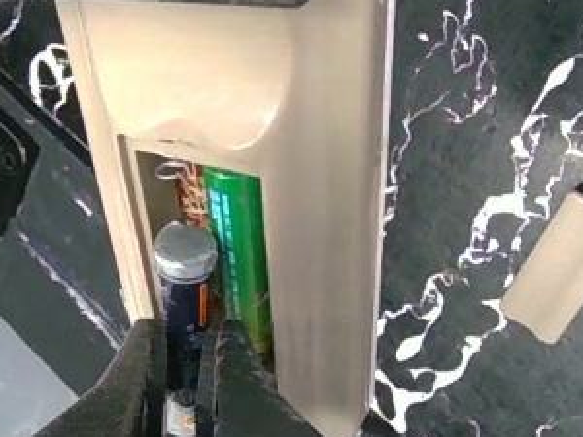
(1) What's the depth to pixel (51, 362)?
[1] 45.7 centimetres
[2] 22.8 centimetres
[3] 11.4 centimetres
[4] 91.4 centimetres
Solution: 1
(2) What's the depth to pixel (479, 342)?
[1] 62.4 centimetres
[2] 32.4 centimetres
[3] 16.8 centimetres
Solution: 2
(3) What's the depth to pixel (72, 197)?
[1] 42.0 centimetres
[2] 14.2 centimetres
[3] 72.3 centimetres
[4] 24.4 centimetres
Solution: 1
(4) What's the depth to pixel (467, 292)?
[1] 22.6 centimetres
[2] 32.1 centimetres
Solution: 2
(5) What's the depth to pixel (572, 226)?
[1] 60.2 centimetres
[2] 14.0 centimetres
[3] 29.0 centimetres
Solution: 3
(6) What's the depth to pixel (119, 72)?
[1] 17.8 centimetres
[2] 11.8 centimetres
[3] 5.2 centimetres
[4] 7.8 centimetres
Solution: 2
